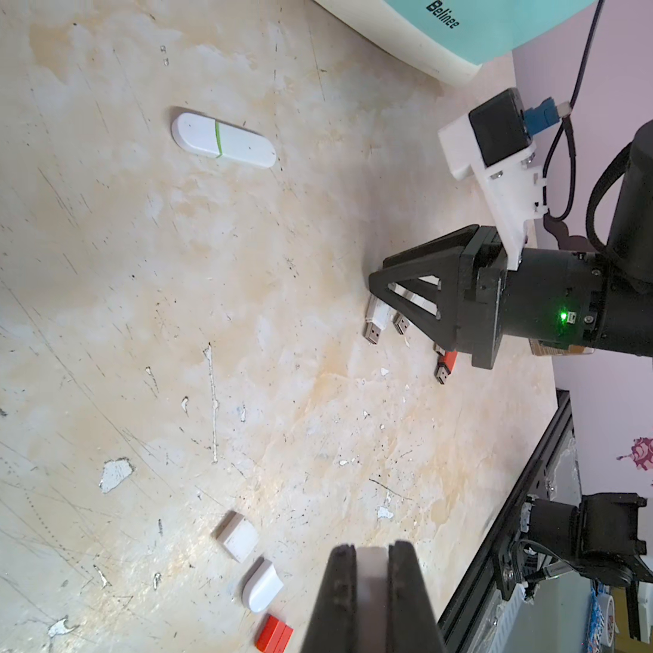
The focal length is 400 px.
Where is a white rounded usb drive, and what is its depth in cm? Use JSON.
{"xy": [203, 135], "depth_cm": 20.5}
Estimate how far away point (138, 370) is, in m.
0.18
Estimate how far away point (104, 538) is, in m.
0.17
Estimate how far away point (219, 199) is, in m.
0.22
